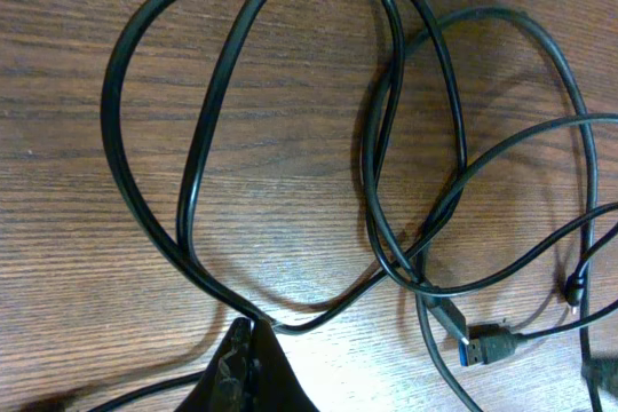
* **end effector tip to the plug near <491, 347> distance:** 0.160 m
